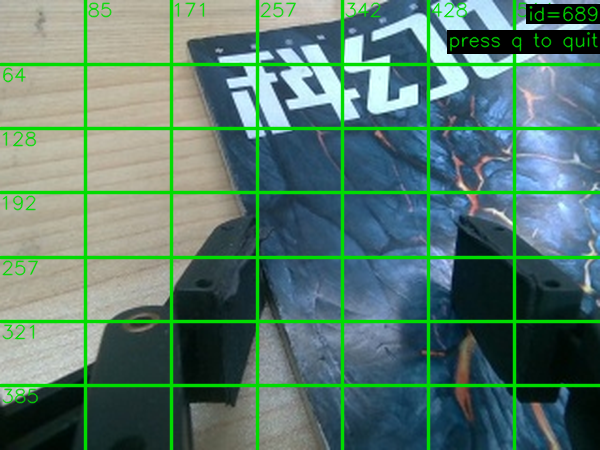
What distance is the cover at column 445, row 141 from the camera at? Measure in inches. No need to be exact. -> 5 in
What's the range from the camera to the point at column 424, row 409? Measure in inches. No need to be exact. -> 4 in
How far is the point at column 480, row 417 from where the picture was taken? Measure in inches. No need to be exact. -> 4 in
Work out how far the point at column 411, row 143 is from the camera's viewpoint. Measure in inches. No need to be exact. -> 5 in
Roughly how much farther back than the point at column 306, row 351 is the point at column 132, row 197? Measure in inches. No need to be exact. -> 1 in
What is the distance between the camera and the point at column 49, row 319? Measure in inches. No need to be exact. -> 4 in
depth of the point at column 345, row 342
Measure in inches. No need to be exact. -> 4 in
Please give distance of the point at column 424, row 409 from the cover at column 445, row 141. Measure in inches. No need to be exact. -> 3 in
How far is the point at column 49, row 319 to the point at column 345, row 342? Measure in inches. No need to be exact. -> 3 in
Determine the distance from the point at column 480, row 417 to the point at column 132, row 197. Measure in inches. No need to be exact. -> 4 in
